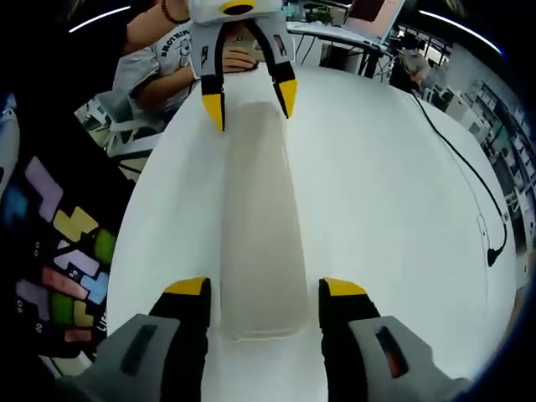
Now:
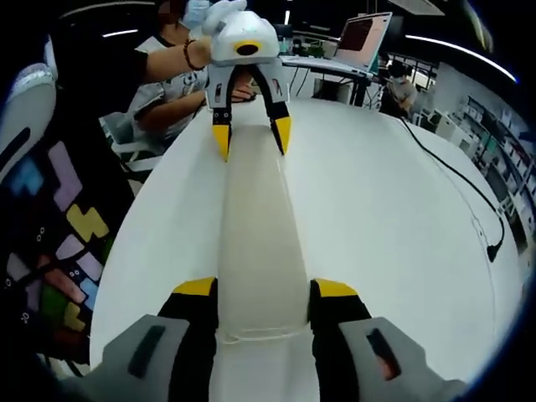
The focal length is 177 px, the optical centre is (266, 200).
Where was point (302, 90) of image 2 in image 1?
[308, 56]
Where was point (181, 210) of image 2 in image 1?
[180, 200]
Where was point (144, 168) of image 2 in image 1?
[145, 148]
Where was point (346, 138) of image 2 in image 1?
[355, 114]
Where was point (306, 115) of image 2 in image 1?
[312, 84]
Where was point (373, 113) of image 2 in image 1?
[384, 86]
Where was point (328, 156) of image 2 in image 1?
[336, 134]
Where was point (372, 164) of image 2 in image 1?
[381, 146]
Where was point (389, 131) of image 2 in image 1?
[401, 107]
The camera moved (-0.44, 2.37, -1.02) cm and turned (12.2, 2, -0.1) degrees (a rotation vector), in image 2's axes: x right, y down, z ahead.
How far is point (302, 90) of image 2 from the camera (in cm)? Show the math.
Same point in image 1: (308, 56)
Lens distortion: too large to triangulate
Depth by eye: about 149.6 cm
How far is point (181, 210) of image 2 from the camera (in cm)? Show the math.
Same point in image 1: (180, 200)
Lens distortion: too large to triangulate
Depth by eye: about 16.7 cm
